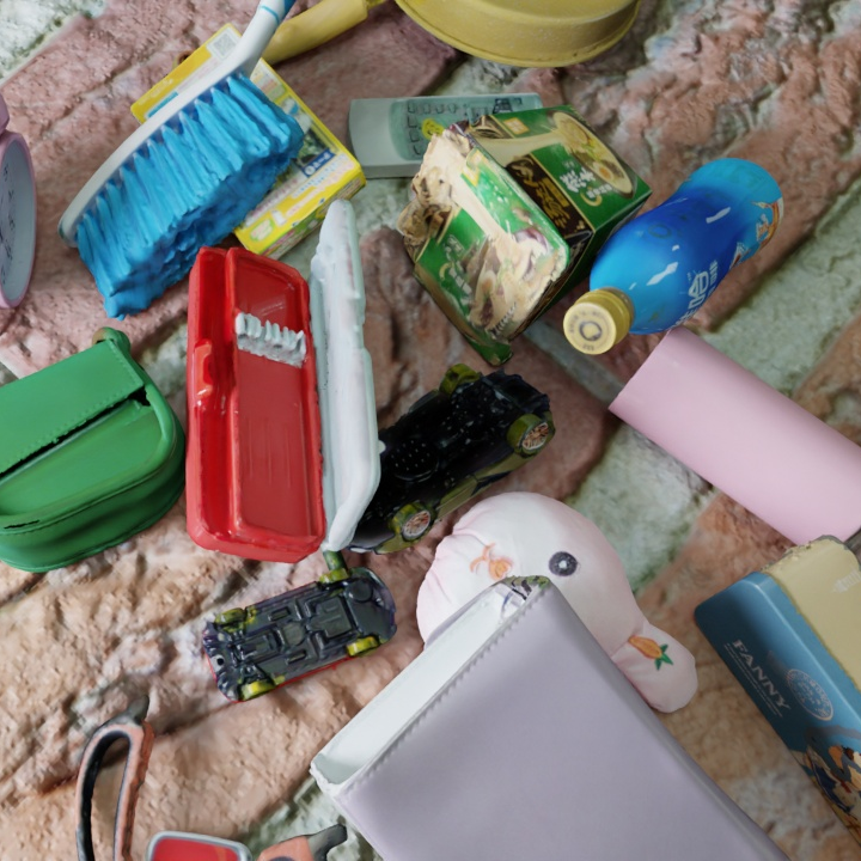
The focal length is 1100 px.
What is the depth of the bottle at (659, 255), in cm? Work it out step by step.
Edges: (578, 351), (762, 167)
Physical size ≈ 15.1 cm
Apparent size = √((762 − 578)² + (351 − 167)²) = 260 px
Distance from the camera = focal length × physical size ÷ apparent size = 1100 × 15.1 ÷ 260 = 63.9 cm
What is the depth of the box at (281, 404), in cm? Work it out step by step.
Edges: (338, 200), (336, 551)
Physical size ≈ 19.2 cm
Apparent size = √((338 − 336)² + (551 − 200)²) = 351 px
Distance from the camera = focal length × physical size ÷ apparent size = 1100 × 19.2 ÷ 351 = 60.2 cm
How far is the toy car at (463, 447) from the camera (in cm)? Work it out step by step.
Edges: (348, 548), (549, 397)
Physical size ≈ 14.4 cm
Apparent size = √((549 − 348)² + (548 − 397)²) = 251 px
Distance from the camera = focal length × physical size ÷ apparent size = 1100 × 14.4 ÷ 251 = 63.1 cm
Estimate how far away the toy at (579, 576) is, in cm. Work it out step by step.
Edges: (419, 588), (696, 671)
Physical size ≈ 15.8 cm
Apparent size = √((696 − 419)² + (671 − 588)²) = 289 px
Distance from the camera = focal length × physical size ÷ apparent size = 1100 × 15.8 ÷ 289 = 60.1 cm
